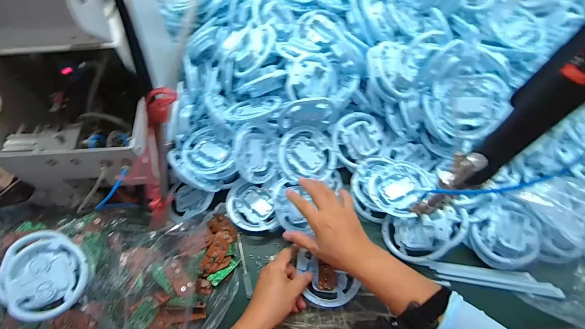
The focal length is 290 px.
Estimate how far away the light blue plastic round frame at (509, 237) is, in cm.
48.9
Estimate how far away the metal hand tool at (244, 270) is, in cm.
51.5
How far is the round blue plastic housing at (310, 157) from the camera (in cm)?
53.9
